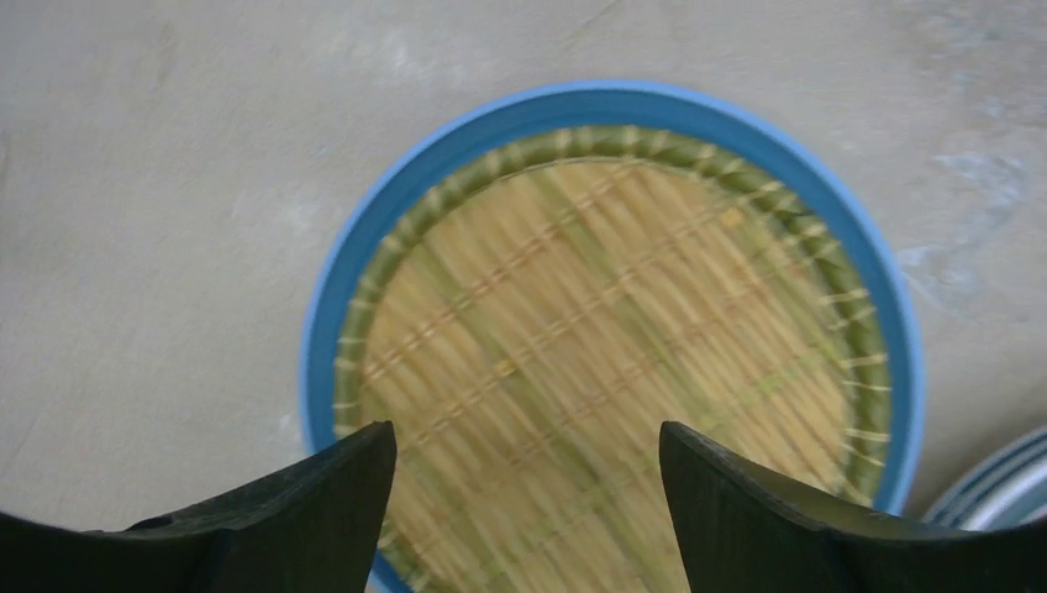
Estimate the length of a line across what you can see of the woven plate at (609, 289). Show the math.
Actual size ≈ 17.8 cm
Opposite edges: (337, 359), (885, 359)
Apparent size = 885 - 337 = 548 px
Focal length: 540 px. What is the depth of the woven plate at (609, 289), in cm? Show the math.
Depth = focal length · actual size / apparent size = 540 · 17.8 / 548 = 17.5 cm
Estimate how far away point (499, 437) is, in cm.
18.7
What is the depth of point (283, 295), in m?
0.211
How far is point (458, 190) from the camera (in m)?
0.179
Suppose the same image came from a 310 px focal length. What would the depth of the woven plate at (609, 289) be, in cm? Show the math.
Depth = focal length · actual size / apparent size = 310 · 17.8 / 548 = 10.1 cm
